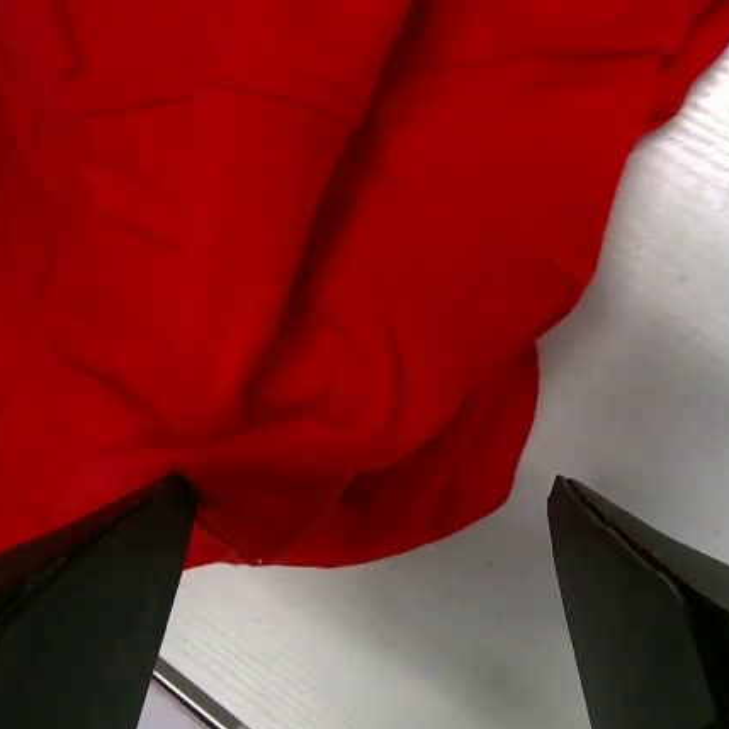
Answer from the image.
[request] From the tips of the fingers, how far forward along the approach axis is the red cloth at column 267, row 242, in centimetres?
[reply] 2 cm.
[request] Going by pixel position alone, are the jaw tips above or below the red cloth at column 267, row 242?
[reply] Below.
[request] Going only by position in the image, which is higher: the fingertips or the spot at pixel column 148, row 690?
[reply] The fingertips.
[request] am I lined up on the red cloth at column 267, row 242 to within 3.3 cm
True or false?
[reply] False.
